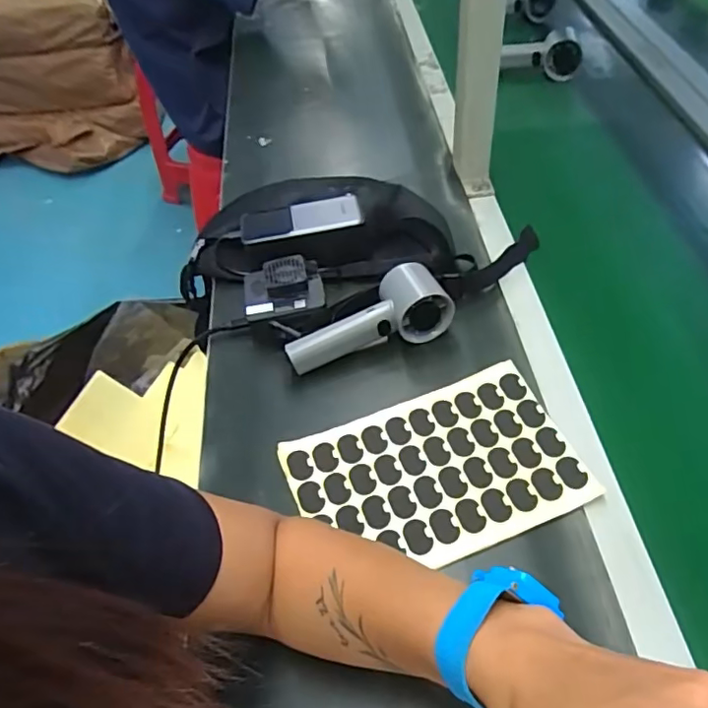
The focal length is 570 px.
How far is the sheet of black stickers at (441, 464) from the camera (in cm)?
46.0
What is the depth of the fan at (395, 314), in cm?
54.1
